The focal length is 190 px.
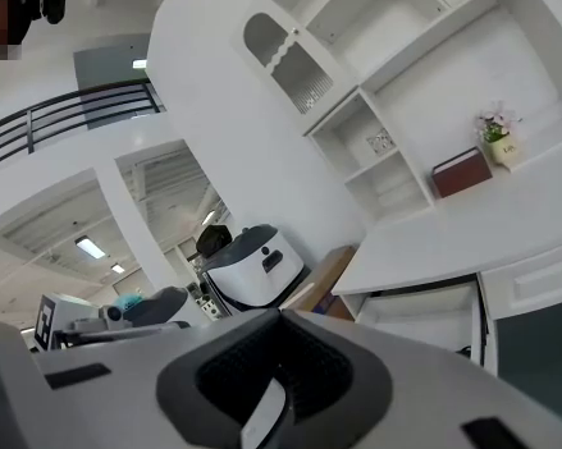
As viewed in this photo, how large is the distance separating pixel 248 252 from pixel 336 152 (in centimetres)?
70.2

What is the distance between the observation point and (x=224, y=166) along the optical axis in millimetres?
1654

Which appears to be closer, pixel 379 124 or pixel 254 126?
pixel 379 124

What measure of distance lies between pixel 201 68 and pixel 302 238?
1635mm

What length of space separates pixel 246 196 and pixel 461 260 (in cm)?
151.2

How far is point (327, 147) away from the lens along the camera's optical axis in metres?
0.789

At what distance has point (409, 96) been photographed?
61.8 cm

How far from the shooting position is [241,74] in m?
1.091

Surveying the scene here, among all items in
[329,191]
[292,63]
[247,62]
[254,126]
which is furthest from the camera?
[254,126]

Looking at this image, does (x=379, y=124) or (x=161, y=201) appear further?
(x=161, y=201)

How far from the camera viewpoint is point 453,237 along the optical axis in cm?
39.1

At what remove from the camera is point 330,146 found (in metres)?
0.813

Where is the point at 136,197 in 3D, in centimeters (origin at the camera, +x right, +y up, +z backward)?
(-215.3, 38.3, -248.1)

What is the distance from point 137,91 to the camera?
1.894m

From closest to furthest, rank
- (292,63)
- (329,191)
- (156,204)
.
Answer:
(292,63) < (329,191) < (156,204)

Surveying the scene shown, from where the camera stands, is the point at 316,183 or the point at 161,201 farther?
the point at 161,201

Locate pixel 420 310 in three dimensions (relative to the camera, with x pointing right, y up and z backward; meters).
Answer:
(0.413, -0.260, -0.477)

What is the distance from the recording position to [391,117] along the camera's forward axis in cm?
70.5

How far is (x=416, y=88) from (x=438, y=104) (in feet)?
0.356

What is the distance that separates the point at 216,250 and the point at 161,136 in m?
1.504

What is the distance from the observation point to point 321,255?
4.413 ft

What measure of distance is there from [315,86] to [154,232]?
197.75 inches

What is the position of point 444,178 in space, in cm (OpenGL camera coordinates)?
(59.1, 16.2, -56.0)
